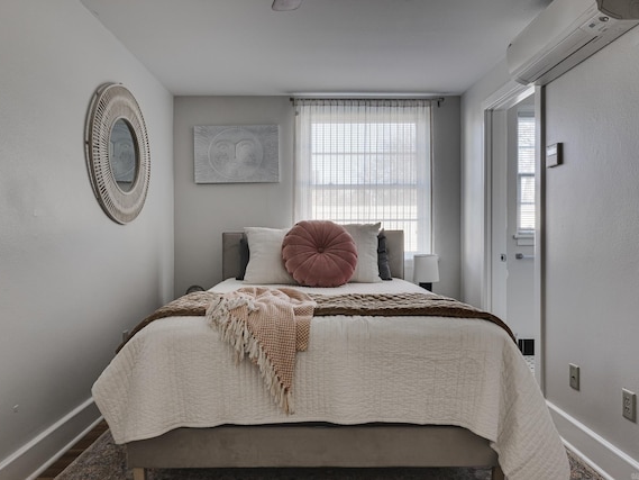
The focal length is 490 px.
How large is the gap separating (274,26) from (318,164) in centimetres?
168

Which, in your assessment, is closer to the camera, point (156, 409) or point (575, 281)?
point (156, 409)

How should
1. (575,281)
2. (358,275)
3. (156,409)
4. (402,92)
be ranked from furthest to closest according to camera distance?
1. (402,92)
2. (358,275)
3. (575,281)
4. (156,409)

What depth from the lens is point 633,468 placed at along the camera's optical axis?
6.56 feet

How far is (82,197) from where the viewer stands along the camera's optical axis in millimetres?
2607

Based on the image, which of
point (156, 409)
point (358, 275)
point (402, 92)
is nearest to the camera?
point (156, 409)

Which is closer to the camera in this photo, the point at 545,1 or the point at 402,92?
the point at 545,1

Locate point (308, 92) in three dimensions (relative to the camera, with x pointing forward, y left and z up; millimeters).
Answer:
(4339, 102, 1308)

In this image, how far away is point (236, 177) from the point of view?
4.44m

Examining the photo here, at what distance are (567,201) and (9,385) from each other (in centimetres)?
275

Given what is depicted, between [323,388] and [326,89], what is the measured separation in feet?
9.92

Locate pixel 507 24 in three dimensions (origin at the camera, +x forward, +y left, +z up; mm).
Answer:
(2918, -1108, 1276)

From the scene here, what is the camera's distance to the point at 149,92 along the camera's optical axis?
3.76 m

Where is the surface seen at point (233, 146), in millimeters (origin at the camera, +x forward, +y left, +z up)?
(4418, 788, 848)

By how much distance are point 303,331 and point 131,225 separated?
1963 millimetres

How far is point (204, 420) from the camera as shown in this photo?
6.05 ft

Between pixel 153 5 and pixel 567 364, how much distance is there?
2903mm

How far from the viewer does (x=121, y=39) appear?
123 inches

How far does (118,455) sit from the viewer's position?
2.30 metres

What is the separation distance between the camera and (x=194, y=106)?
4.43 meters

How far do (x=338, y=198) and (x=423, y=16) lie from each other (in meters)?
1.93

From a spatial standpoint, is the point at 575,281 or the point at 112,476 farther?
the point at 575,281

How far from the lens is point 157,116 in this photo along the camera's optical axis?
3.97 meters
